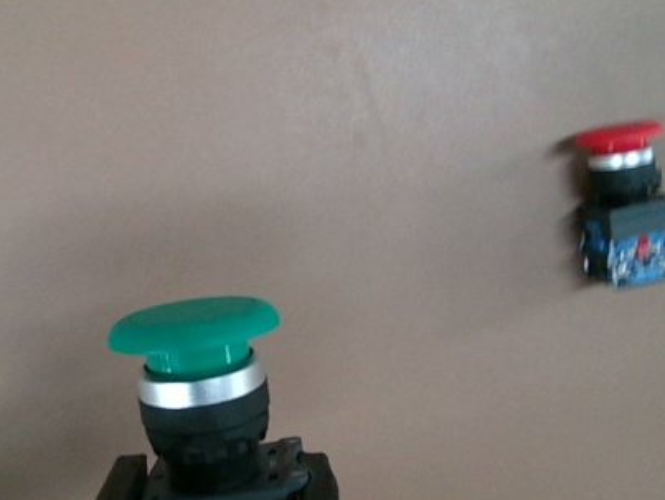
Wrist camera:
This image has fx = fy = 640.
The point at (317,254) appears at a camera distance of 13.0 in.
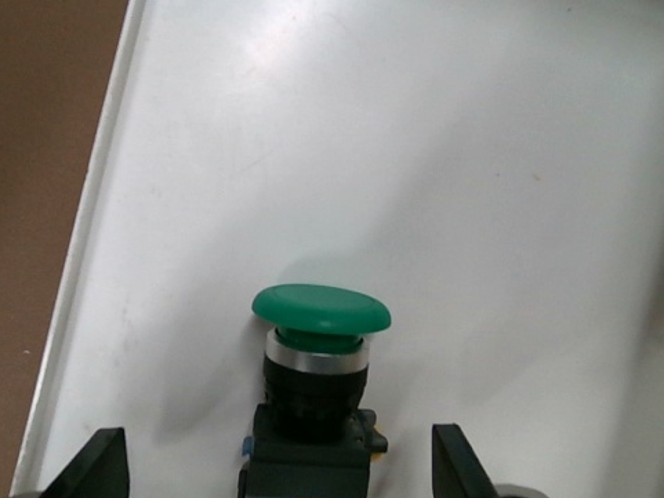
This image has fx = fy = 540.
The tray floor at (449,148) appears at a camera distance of 6.7 in.
